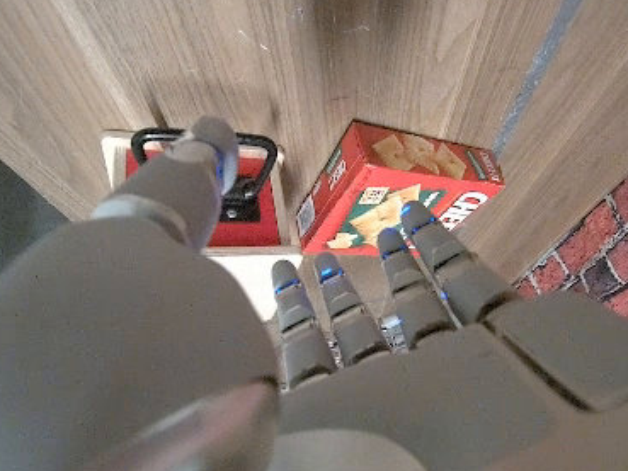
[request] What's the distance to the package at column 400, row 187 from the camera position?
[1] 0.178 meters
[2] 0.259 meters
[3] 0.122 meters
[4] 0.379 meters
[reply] 4
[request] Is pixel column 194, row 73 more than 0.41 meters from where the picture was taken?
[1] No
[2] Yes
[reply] 1
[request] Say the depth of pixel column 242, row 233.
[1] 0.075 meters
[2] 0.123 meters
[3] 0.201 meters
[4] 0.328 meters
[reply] 4
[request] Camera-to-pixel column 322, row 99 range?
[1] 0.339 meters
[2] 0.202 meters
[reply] 1
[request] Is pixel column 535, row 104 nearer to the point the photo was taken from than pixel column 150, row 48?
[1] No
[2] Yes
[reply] 1
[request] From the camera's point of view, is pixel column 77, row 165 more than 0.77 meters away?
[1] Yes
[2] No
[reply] 2
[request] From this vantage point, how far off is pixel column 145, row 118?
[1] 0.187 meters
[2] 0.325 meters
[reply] 2
